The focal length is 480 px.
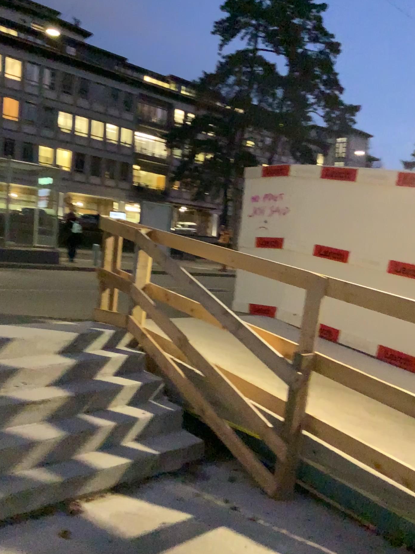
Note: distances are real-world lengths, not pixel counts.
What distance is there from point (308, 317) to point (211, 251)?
1003mm

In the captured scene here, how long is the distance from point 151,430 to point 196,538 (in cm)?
111

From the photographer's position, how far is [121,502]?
2973 millimetres

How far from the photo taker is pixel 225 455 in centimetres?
374

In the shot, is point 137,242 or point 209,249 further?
point 137,242

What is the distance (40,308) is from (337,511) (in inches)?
117

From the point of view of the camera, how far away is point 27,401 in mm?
3395

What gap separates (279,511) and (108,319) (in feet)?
7.88

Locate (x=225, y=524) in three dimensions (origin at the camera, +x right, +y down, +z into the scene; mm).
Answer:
(107, 1485, 2868)

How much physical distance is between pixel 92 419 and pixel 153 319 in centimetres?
109

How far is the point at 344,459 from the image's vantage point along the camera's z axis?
302 centimetres

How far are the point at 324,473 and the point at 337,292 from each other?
1.19 meters

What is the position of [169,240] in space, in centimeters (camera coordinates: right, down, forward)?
(-34, -32, 423)

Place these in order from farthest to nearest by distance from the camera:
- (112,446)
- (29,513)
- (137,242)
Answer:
(137,242) → (112,446) → (29,513)

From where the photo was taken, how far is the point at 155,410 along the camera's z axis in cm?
386

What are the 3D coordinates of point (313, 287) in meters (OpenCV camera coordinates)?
(0.70, 0.07, 3.15)

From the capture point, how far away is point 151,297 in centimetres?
432

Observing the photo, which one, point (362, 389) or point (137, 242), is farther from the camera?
point (137, 242)

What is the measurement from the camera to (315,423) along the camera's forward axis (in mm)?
3279

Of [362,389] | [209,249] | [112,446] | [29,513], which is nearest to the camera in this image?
[29,513]

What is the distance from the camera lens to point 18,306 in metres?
4.31

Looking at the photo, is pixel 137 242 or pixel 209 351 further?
pixel 137 242

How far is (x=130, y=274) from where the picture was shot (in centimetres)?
461
